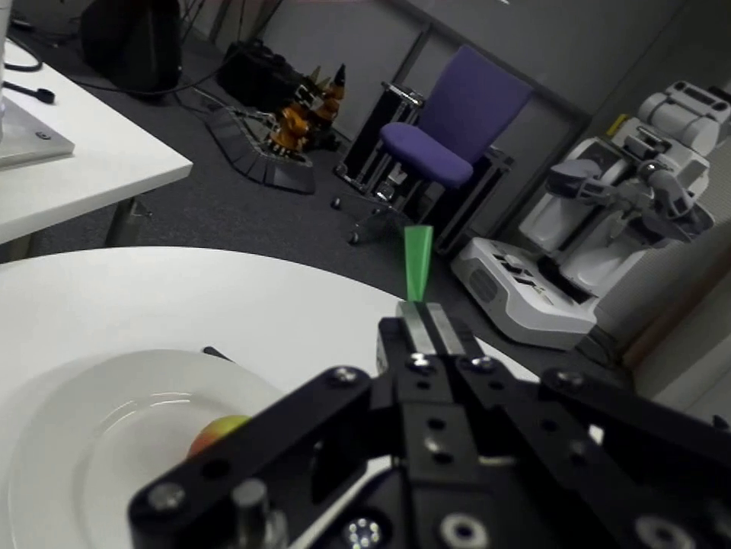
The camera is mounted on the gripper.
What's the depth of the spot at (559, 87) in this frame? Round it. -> About 351 cm from the camera.
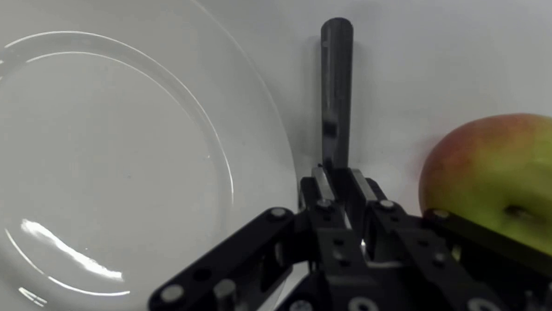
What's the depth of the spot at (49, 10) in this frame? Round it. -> About 17 cm from the camera.
